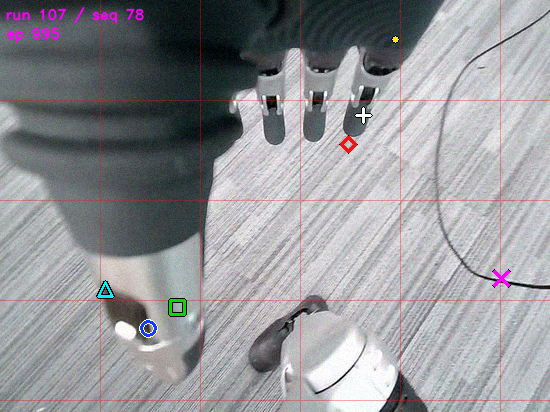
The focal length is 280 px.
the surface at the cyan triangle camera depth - 70 mm
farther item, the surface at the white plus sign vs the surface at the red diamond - The surface at the red diamond
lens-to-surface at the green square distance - 75 mm
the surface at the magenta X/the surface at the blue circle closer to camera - The surface at the blue circle
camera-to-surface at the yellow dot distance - 84 mm
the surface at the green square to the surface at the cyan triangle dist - 19 mm
